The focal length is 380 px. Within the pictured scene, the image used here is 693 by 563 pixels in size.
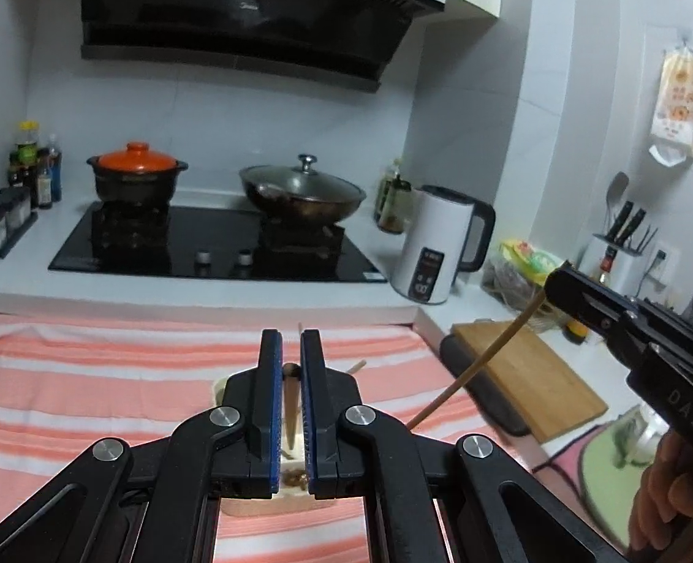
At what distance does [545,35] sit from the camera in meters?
0.728

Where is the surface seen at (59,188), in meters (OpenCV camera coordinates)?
(-0.832, -0.259, 0.847)

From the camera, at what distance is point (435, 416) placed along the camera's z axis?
59.5 cm

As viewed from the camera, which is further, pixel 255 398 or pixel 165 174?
pixel 165 174

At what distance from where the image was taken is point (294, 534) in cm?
36.8

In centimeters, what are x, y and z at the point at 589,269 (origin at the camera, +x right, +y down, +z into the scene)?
(61.3, -1.4, 80.5)

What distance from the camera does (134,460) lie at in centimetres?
6.4

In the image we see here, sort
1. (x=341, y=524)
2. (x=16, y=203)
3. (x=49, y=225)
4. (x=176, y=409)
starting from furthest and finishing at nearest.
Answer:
1. (x=49, y=225)
2. (x=16, y=203)
3. (x=176, y=409)
4. (x=341, y=524)

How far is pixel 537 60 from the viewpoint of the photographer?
754mm

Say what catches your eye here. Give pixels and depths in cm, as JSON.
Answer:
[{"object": "white counter", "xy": [167, 293], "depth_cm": 63.4}, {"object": "orange-and-white striped cloth", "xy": [57, 391], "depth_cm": 41.7}]

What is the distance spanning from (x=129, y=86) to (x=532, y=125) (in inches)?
44.19

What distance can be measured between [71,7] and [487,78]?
1.215 m

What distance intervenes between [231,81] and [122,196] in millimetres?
507

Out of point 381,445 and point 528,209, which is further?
point 528,209

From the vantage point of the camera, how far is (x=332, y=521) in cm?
39.6

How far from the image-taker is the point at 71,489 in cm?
4.9

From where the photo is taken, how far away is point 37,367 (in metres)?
0.432

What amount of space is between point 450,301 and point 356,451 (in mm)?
842
